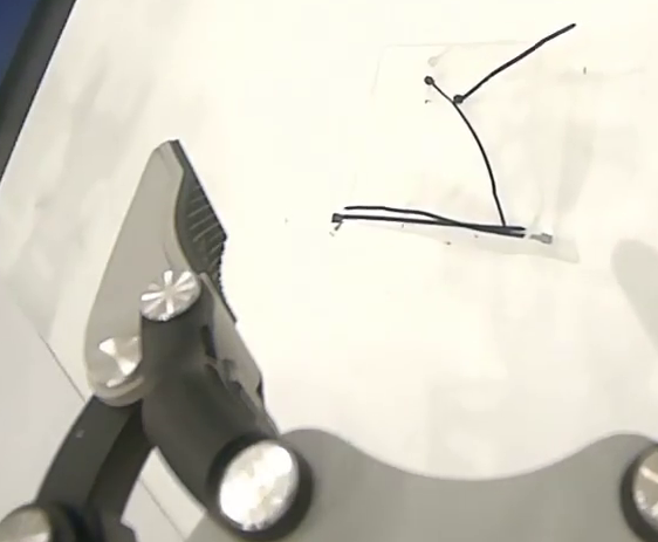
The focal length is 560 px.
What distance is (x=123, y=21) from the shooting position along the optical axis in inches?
20.87

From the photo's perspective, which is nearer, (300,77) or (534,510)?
(534,510)

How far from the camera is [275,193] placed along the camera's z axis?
1.174 feet

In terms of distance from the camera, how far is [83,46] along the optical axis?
0.575 metres

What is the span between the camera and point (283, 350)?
0.340 meters

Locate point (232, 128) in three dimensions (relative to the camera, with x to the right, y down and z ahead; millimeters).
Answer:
(-62, -96, 395)

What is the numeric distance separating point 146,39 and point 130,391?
0.472 meters

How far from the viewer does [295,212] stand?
1.129ft

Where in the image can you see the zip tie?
[430,220]

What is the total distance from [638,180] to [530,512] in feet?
0.634

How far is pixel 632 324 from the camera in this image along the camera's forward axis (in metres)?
0.213

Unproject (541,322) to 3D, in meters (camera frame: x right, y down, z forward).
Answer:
(0.092, 0.024, 0.239)

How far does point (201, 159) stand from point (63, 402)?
4.916 ft

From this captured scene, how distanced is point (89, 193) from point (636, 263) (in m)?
0.441

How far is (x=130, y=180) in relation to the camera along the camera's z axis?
1.550ft

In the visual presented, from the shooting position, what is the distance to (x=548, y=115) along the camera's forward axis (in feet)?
0.781
